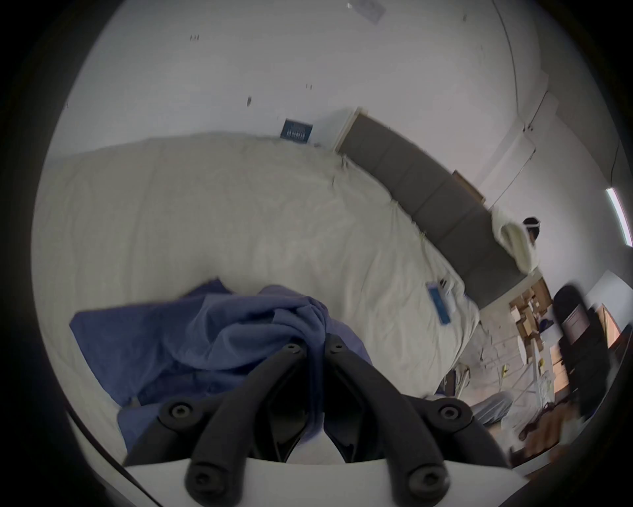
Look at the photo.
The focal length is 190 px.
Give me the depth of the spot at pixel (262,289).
Its depth is about 31.3 cm.

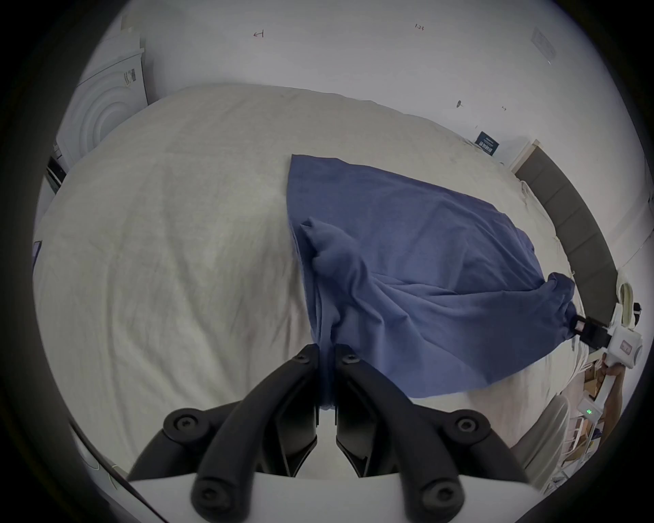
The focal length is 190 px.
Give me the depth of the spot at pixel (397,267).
Its depth is about 21.2 cm.

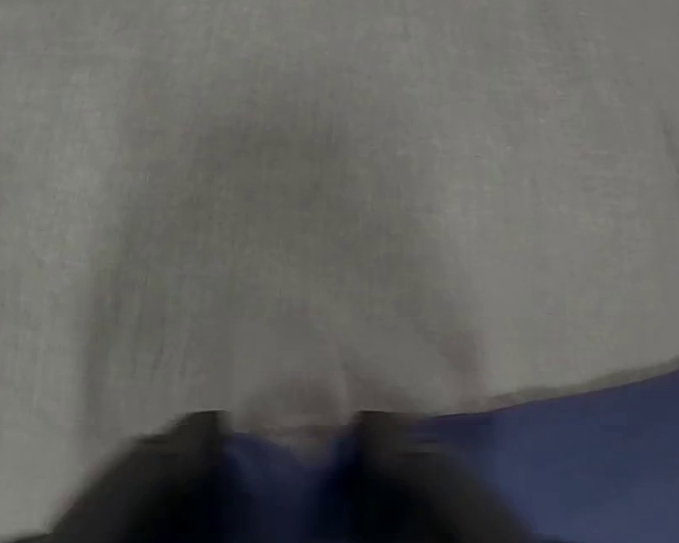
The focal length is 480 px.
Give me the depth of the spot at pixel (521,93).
Its depth is about 15.8 cm.

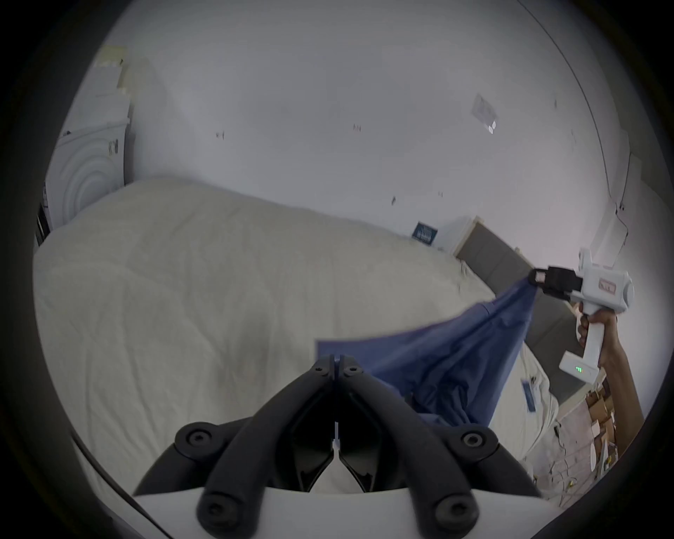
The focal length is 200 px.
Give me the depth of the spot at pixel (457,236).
Its depth is about 123.7 cm.

